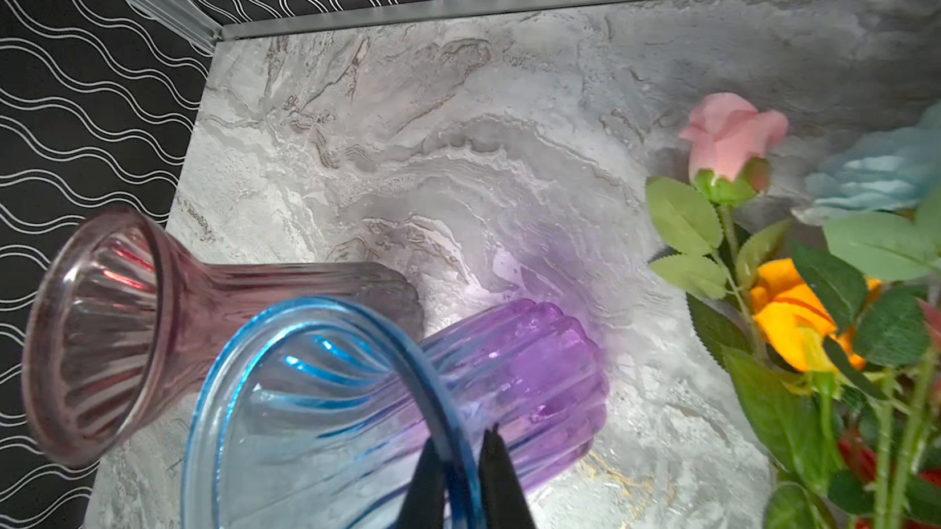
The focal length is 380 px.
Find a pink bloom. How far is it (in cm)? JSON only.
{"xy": [731, 133], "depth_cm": 23.4}
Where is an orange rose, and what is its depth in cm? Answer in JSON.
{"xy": [792, 316], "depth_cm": 21.0}
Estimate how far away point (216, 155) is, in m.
0.49
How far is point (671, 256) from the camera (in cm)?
26.7
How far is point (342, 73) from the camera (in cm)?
43.0
